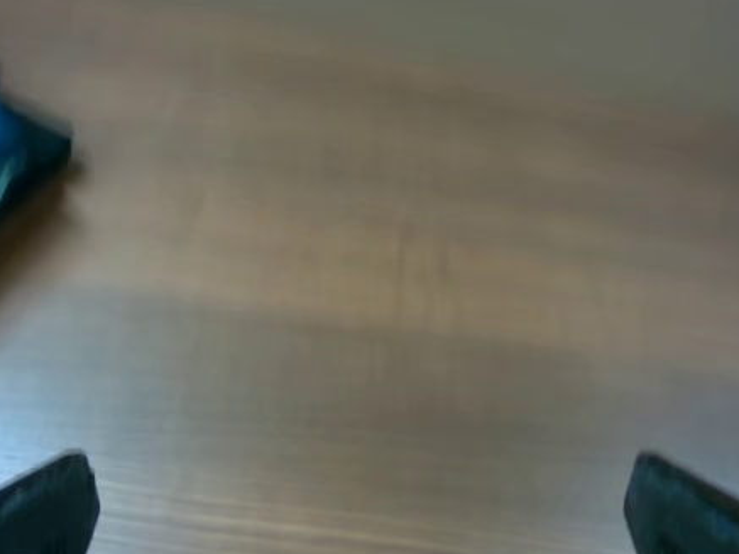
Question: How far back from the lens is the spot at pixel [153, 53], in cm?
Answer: I'd estimate 54.5 centimeters.

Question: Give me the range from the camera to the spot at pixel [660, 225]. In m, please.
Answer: About 0.529 meters from the camera.

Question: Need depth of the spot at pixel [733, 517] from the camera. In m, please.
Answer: It's roughly 0.069 meters from the lens.

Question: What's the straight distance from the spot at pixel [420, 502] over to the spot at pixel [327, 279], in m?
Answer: My estimate is 0.170 meters.

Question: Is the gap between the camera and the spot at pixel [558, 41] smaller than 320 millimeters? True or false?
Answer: False

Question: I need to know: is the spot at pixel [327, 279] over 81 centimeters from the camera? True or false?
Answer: False

